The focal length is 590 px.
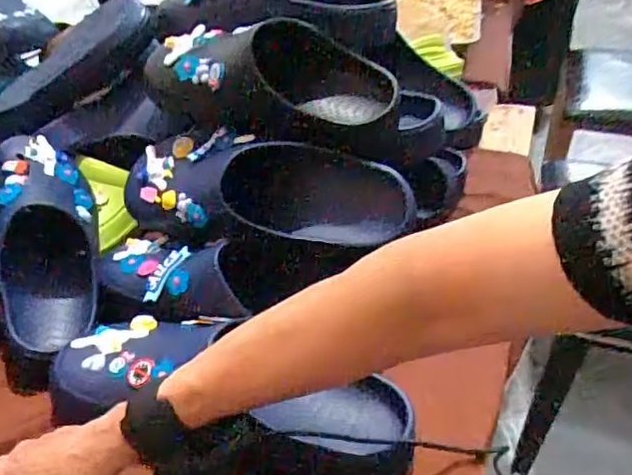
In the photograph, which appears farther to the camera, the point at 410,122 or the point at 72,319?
the point at 410,122

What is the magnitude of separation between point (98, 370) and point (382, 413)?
0.234 meters

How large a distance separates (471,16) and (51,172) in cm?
92.6

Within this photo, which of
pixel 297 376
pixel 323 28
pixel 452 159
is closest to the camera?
pixel 297 376

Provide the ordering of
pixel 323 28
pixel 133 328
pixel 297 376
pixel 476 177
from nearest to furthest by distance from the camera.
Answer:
pixel 297 376 → pixel 133 328 → pixel 323 28 → pixel 476 177

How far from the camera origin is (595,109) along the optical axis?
154.0 cm

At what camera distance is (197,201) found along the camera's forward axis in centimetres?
55.9

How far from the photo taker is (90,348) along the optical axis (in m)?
0.488

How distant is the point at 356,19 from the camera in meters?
0.599

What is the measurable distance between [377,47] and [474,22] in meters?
0.659

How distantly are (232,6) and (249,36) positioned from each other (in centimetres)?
16.2

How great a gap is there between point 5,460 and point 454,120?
22.27 inches

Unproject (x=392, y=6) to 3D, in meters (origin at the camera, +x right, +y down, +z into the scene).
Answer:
(0.076, -0.235, 0.621)

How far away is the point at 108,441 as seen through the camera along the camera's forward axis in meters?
0.355

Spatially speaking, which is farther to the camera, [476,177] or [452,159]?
[476,177]

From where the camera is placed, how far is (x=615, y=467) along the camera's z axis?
1.193 metres

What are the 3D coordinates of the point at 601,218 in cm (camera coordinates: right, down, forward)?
(12.0, -0.8, 26.2)

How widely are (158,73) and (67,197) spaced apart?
0.157 metres

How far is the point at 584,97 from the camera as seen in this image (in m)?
1.564

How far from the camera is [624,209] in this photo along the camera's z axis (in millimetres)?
257

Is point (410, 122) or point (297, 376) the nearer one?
point (297, 376)

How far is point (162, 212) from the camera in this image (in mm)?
603

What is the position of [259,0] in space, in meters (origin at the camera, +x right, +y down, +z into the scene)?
(-0.068, -0.274, 0.693)
